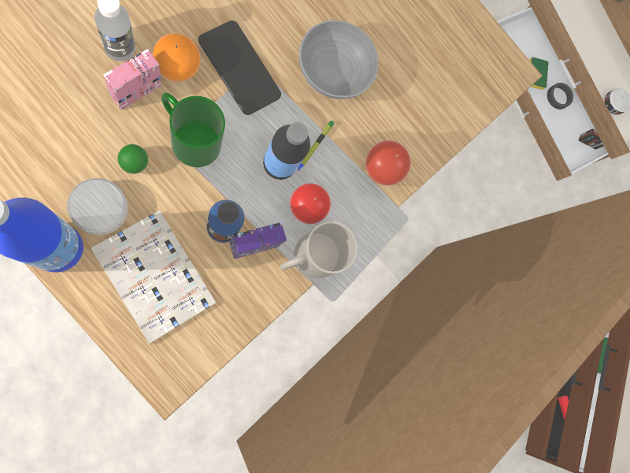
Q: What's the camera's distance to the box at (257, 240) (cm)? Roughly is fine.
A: about 83 cm
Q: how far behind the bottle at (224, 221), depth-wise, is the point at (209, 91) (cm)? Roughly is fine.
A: about 15 cm
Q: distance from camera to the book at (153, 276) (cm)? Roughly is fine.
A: about 86 cm
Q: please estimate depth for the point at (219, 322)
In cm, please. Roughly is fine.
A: about 88 cm
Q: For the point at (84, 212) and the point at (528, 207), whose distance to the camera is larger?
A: the point at (528, 207)
